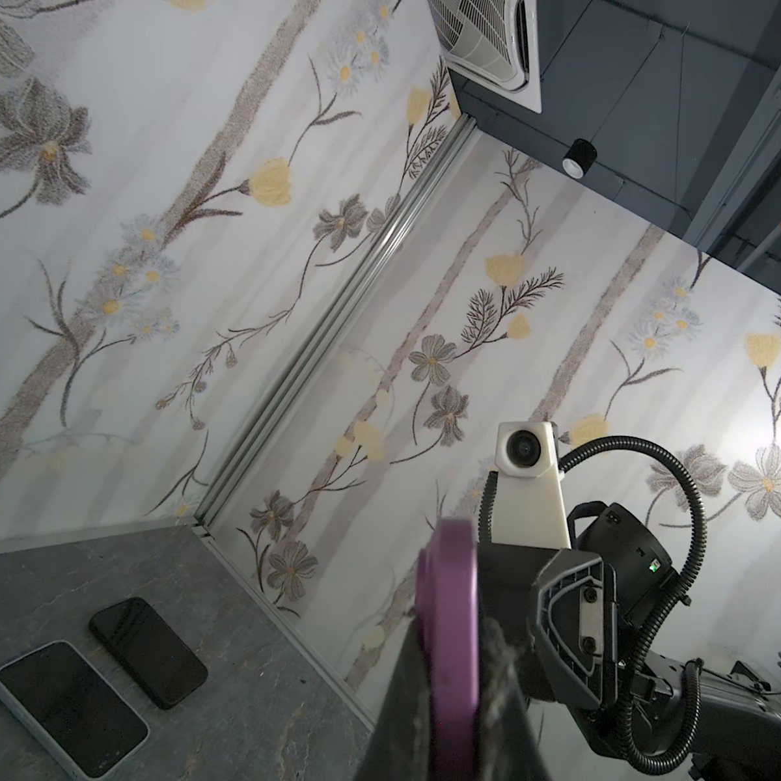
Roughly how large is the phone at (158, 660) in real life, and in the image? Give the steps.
True span ≈ 15.0 cm
Opposite edges: (109, 606), (188, 694)
Span in pixels = sqrt((188 - 109)^2 + (694 - 606)^2) = 118 px
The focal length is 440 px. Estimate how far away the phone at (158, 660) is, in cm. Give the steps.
Depth = focal length * true span / span in pixels = 440 * 15.0 / 118 = 55.9 cm
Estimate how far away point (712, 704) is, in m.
0.344
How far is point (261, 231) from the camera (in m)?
0.684
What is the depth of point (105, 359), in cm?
58.9
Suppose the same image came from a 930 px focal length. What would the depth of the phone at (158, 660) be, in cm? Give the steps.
Depth = focal length * true span / span in pixels = 930 * 15.0 / 118 = 118.2 cm
